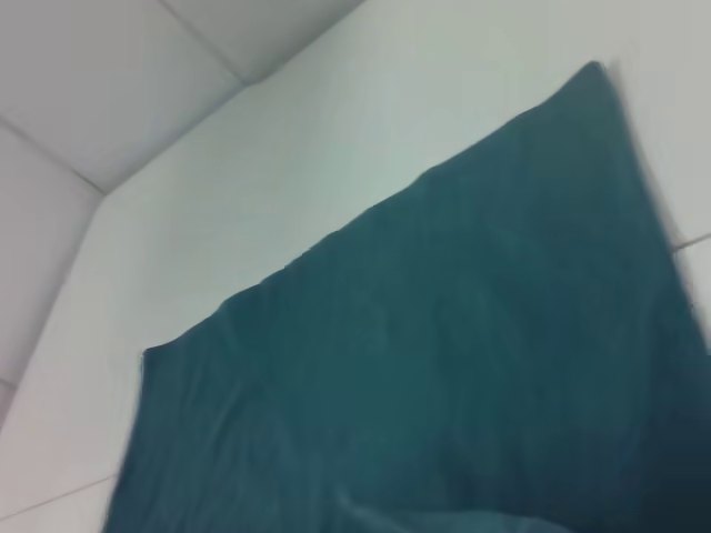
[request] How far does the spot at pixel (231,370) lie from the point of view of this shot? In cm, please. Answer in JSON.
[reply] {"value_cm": 61.9}
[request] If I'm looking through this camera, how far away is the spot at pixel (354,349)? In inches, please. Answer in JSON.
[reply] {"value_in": 20.2}
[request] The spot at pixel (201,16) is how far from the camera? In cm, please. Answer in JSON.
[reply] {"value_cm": 93.2}
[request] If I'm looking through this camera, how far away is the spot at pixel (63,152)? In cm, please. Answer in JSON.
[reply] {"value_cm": 112.9}
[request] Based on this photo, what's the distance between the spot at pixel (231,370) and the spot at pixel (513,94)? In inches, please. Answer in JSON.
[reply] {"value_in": 13.6}
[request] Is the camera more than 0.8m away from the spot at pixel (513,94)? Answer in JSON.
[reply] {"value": false}
